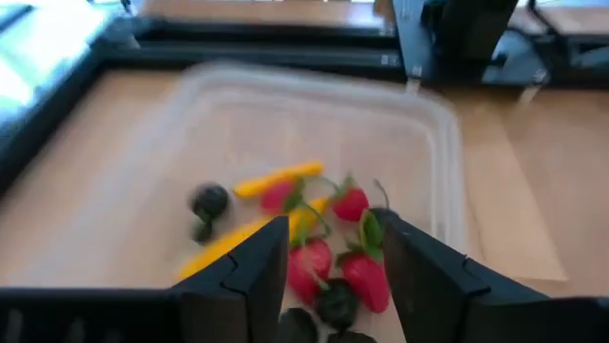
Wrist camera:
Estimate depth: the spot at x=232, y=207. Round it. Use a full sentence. The spot at x=232, y=207 lies at roughly 22 centimetres from the camera.
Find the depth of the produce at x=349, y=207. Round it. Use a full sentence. Measured from the camera, the produce at x=349, y=207 is 20 centimetres away.
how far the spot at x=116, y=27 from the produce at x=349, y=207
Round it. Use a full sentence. The real-world distance between the spot at x=116, y=27 and the produce at x=349, y=207 is approximately 32 centimetres.
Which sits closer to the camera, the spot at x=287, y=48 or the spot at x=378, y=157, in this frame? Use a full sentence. Measured from the camera, the closer of the spot at x=287, y=48 and the spot at x=378, y=157 is the spot at x=378, y=157.
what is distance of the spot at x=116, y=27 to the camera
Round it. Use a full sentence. The distance between the camera and the spot at x=116, y=27 comes out to 34 centimetres.
